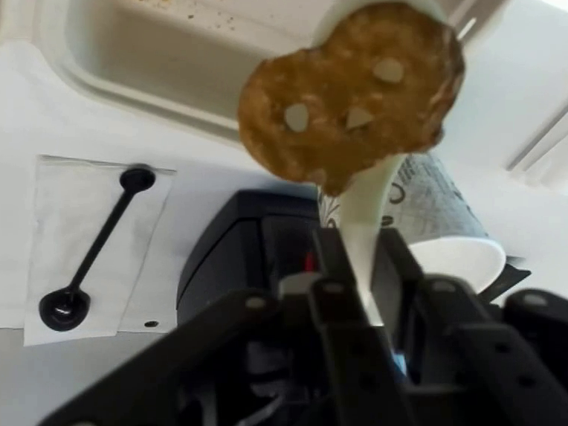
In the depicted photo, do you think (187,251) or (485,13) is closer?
(485,13)

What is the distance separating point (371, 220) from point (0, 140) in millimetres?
227

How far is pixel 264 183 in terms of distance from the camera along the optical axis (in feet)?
1.208

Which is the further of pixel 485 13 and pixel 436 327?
pixel 485 13

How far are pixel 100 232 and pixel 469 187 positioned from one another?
0.906 feet

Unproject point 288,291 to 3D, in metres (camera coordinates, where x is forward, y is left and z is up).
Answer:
(0.137, -0.001, -0.020)

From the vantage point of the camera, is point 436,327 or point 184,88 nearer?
point 436,327

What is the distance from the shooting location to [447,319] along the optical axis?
0.115 m

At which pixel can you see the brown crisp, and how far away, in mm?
[340, 88], 143 mm

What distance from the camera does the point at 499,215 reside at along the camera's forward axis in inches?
18.42

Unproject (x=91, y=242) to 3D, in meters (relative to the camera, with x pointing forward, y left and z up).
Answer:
(0.389, 0.140, -0.022)

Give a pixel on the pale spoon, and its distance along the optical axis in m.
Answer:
[375,196], 0.159 m

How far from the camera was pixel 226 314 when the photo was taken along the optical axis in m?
0.115

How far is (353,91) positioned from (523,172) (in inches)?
12.42

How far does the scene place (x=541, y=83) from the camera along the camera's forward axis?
1.117 ft

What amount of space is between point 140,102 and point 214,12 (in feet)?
0.185

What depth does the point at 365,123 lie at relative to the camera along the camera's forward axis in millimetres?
145

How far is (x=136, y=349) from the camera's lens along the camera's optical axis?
0.536 m

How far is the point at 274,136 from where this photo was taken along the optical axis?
14.6 centimetres
